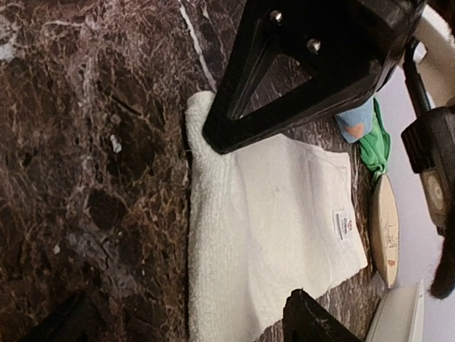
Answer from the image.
[request] Looking at this frame, how far are the fingertips from the white towel at <273, 231>?
[reply] The fingertips are 9.4cm from the white towel at <273, 231>.
[request] how far r the fingers from the label at <342, 224>
[reply] It's 20.9cm.
